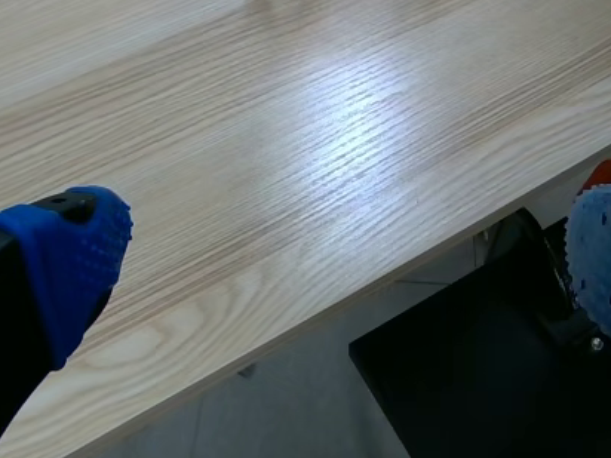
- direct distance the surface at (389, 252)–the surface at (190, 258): 10cm
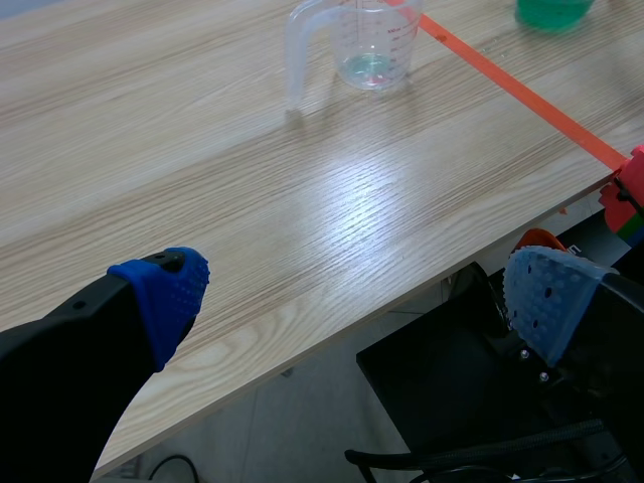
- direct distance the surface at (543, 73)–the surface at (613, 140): 10cm
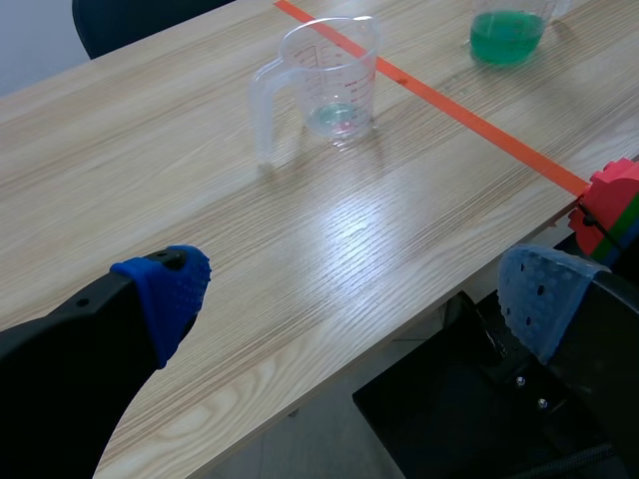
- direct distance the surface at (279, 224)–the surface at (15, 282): 24cm
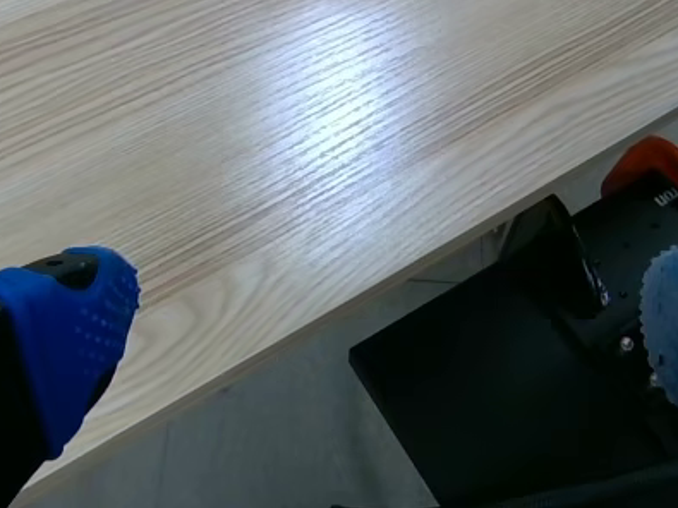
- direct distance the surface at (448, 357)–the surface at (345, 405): 55cm
